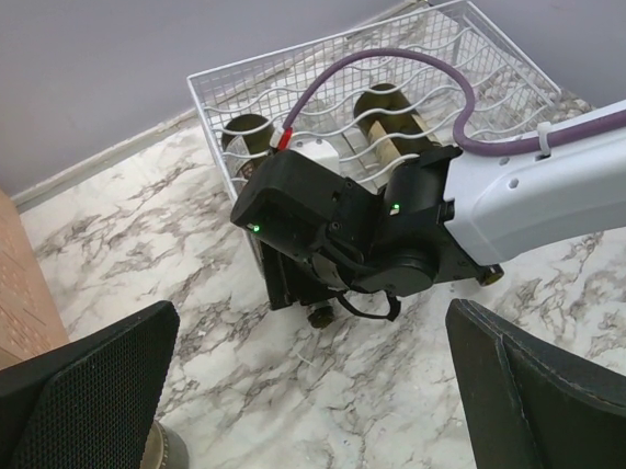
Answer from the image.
How far off is the rack seen at (479,58) from whoever took this picture?
=> Roughly 772 mm from the viewpoint.
Camera-to-marble seen at (309,359) range?
=> Depth: 508 mm.
What depth would a depth sensor at the camera report for the surface at (1,457)?
=> About 72 mm.
How much is the distance from the marble seen at (309,359) to the rack seen at (479,58)?
=> 570 mm
Work out how far the surface at (201,329) is from the camera's viewpoint.
=> Somewhere near 537 mm.
Give me the depth of the surface at (537,424).
=> About 84 mm.
How big is the depth gap between the surface at (35,194) and the surface at (500,444)?
=> 564 mm more distance.
